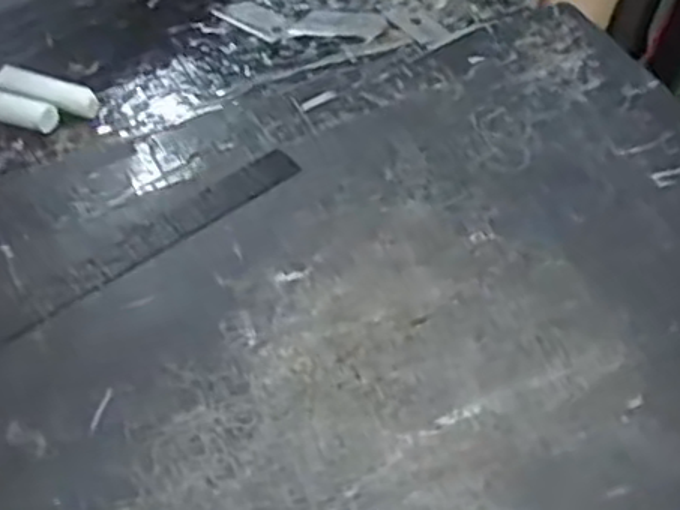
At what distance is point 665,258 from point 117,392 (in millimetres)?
185

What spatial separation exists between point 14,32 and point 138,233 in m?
0.140

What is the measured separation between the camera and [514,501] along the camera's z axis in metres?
0.255

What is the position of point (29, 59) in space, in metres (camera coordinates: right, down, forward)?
(-0.136, -0.086, 0.396)

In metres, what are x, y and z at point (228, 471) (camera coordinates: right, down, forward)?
(-0.031, 0.061, 0.258)

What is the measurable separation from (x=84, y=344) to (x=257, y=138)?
0.105 metres

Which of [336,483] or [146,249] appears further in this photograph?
[146,249]

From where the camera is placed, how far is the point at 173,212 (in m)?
0.317

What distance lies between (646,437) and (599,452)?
15 mm

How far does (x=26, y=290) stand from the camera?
0.969ft

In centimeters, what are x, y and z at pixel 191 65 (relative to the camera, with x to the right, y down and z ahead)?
(-6.6, -8.5, 40.5)

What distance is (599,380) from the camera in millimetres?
281

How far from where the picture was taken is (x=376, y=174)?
334 mm

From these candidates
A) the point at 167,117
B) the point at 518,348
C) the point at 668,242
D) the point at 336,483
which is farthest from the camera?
the point at 167,117

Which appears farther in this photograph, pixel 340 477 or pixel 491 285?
pixel 491 285

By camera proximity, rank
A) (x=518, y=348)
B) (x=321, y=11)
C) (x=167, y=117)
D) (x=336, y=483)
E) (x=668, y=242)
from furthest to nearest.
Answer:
(x=321, y=11) → (x=167, y=117) → (x=668, y=242) → (x=518, y=348) → (x=336, y=483)

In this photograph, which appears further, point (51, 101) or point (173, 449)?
point (51, 101)

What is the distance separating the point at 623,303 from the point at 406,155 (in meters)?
0.095

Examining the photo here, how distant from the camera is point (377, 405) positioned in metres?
0.273

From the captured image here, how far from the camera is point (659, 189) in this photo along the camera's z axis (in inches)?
13.13

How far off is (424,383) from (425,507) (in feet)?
0.133

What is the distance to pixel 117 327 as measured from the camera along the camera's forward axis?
0.289 meters

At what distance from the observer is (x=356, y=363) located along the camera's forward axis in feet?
0.923
